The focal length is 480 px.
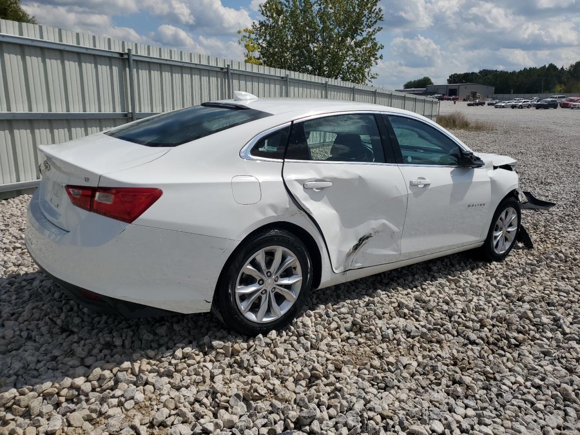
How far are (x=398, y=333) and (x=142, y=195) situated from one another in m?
2.16

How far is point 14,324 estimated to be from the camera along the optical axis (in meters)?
3.36

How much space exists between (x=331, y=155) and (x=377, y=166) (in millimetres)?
430

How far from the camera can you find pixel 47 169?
130 inches

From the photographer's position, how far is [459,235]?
466 centimetres

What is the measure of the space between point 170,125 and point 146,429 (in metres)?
2.10

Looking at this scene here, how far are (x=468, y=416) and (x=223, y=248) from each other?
1739 millimetres

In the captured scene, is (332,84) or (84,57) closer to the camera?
(84,57)

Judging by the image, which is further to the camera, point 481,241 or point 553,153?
point 553,153

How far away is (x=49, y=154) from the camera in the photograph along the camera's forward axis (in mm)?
3234

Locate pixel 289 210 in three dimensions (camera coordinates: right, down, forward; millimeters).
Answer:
(-2, -47, 3236)

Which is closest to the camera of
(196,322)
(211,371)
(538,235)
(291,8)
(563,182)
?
(211,371)

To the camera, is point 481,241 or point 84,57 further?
point 84,57

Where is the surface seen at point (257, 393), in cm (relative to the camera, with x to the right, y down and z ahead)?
(-19, 103, 280)

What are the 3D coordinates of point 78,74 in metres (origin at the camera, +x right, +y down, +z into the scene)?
(-3.28, -2.21, 7.44)

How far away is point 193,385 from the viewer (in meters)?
2.85

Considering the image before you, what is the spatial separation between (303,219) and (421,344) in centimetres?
129

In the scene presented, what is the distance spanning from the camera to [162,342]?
3248 millimetres

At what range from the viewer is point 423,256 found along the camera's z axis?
14.4ft

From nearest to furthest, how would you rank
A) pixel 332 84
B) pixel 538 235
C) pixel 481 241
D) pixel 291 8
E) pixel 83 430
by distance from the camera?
pixel 83 430
pixel 481 241
pixel 538 235
pixel 332 84
pixel 291 8

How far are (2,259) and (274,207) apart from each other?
3014mm

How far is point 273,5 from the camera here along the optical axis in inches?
1106

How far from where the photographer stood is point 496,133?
89.1 ft
